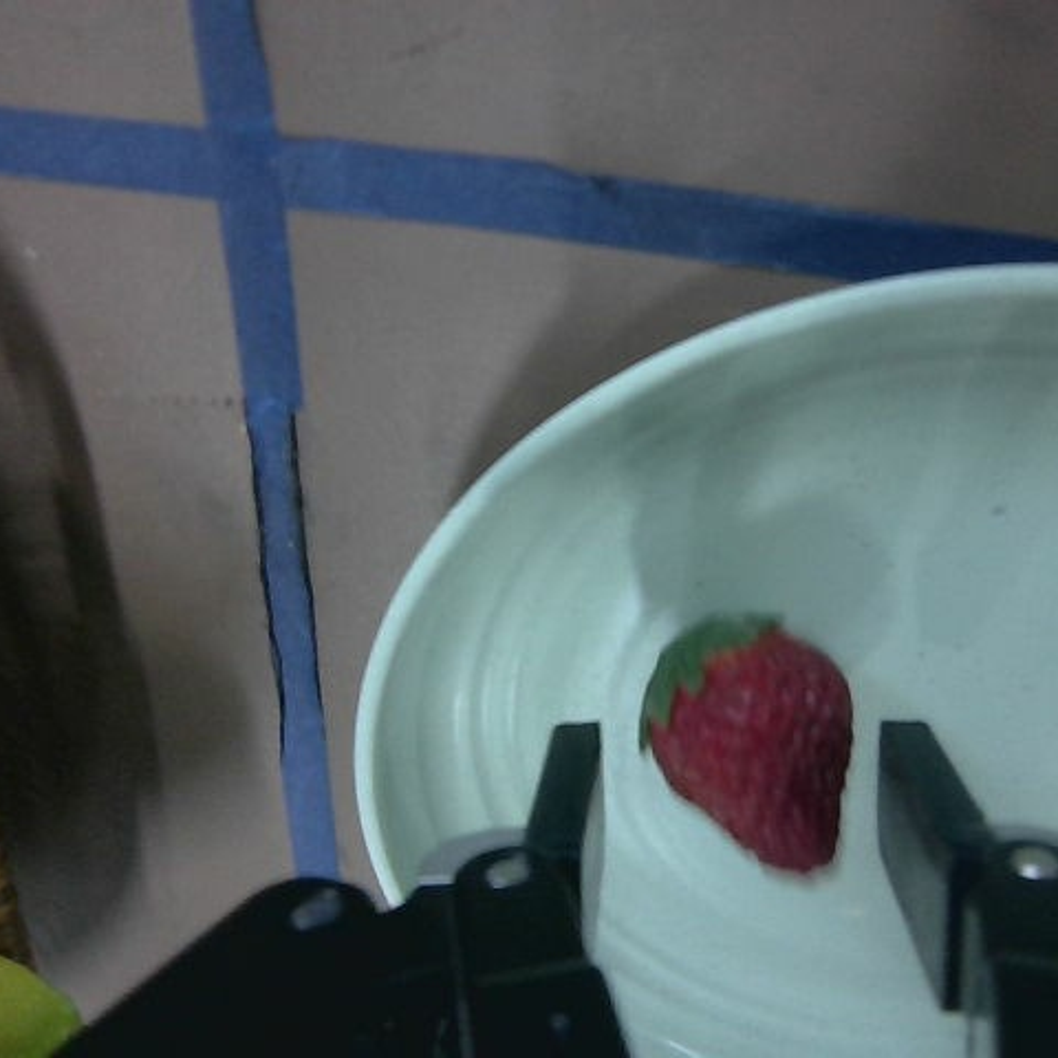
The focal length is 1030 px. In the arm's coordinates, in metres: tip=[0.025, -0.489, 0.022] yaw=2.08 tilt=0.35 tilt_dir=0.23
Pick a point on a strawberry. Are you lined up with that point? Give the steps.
Strawberry: at (748, 706)
Where the gripper would land: (744, 776)
Offset right in the image ≈ 0.001 m
Offset up in the image ≈ 0.018 m
Image right, in the arm's axes = (cos(yaw), sin(yaw)) = (cos(2.08), sin(2.08)) = (-0.487, 0.873)
Image up, in the arm's axes = (-sin(yaw), cos(yaw)) = (-0.873, -0.487)
Move = offset right × image right + offset up × image up = 0.001 × (-0.487, 0.873) + 0.018 × (-0.873, -0.487) = (-0.016, -0.008) m
Goal = tip + move = (0.025, -0.489) + (-0.016, -0.008) = (0.009, -0.497) m
Distance to move = √((-0.016)² + (-0.008)²) = 0.018 m
Lined up (within 0.02 m)? 0.018 < 0.02, so yes
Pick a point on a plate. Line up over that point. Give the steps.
Plate: at (1052, 497)
Where the gripper would land: (744, 776)
Offset right in the image ≈ 0.042 m
Offset up in the image ≈ 0.043 m
Image right, in the arm's axes = (cos(yaw), sin(yaw)) = (cos(2.08), sin(2.08)) = (-0.487, 0.873)
Image up, in the arm's axes = (-sin(yaw), cos(yaw)) = (-0.873, -0.487)
Move = offset right × image right + offset up × image up = 0.042 × (-0.487, 0.873) + 0.043 × (-0.873, -0.487) = (-0.058, 0.016) m
Goal = tip + move = (0.025, -0.489) + (-0.058, 0.016) = (-0.033, -0.473) m
Distance to move = √((-0.058)² + 0.016²) = 0.060 m
Already lined up (within 0.02 m)? 0.060 ≥ 0.02, so no
